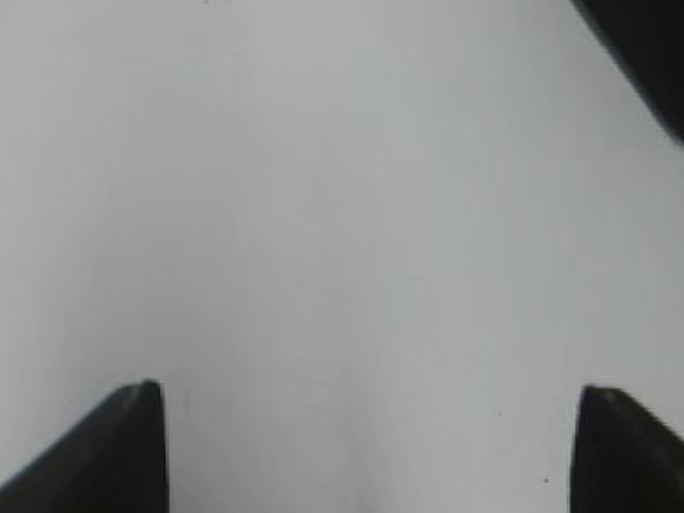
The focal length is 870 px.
how far away is the surface at x=330, y=166 from the camera in this shot
=> 37.9cm
Distance from camera: which is greater, the surface at x=41, y=31 or the surface at x=173, y=353?
=> the surface at x=41, y=31
Guess how far the surface at x=321, y=333 is from the lens.
=> 35.1cm
Estimate the camera's range to the surface at x=143, y=310.
=> 35.3cm
